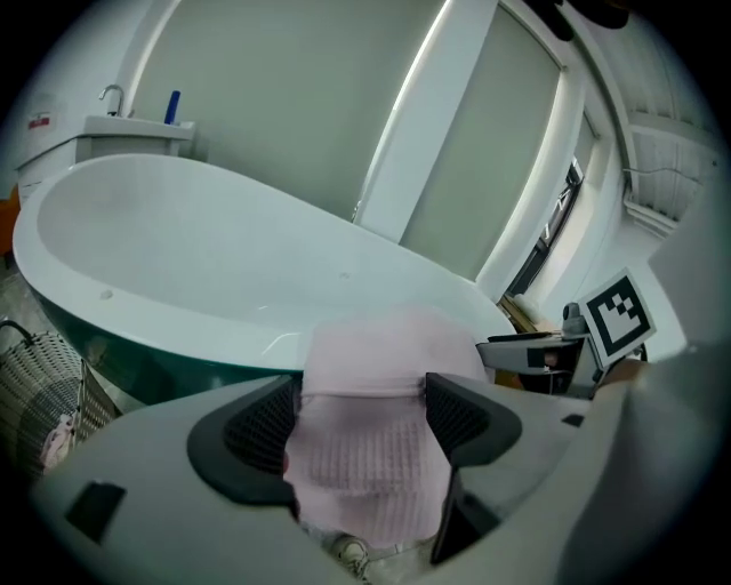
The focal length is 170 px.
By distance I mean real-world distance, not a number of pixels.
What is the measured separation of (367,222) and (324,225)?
0.604 feet

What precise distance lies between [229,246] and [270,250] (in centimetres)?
15.2

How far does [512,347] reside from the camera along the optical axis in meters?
0.142

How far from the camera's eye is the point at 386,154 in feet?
1.863

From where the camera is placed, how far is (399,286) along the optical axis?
840 millimetres

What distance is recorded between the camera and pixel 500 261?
100.1 centimetres

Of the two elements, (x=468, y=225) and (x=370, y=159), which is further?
(x=468, y=225)

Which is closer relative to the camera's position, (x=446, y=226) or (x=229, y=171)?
(x=229, y=171)

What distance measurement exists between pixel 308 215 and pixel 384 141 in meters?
0.511

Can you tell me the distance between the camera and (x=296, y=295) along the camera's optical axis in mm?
696

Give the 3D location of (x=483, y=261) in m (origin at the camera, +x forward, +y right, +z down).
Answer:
(1.105, 0.887, -0.226)

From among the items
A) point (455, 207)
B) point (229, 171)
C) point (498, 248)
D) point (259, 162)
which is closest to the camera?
point (229, 171)

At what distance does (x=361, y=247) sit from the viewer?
2.364 feet

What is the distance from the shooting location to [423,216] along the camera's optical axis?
0.889 metres

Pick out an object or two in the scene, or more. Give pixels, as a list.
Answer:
- waffle-textured cloth [366,469]

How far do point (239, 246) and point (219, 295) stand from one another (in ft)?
0.645

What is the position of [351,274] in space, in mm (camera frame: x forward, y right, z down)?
(749, -49, -75)

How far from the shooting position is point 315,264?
0.688 meters
